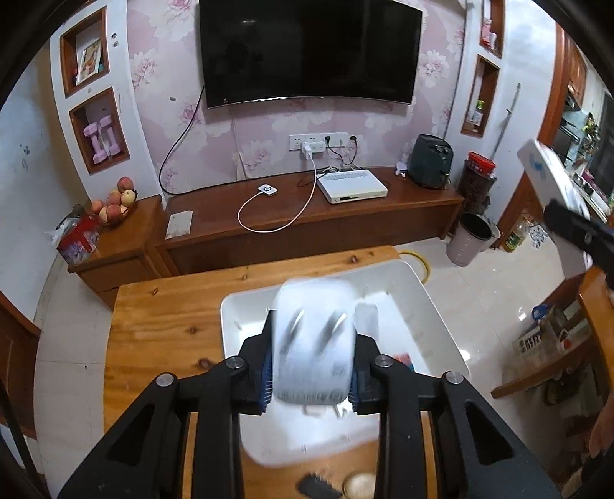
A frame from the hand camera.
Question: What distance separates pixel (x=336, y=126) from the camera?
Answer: It's about 111.9 cm away.

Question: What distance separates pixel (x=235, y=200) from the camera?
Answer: It's about 110.1 cm away.

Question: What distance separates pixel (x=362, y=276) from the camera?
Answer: It's about 37.6 cm away.

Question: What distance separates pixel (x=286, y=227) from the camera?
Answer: It's about 103.3 cm away.

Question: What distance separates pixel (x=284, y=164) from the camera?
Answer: It's about 122.1 cm away.

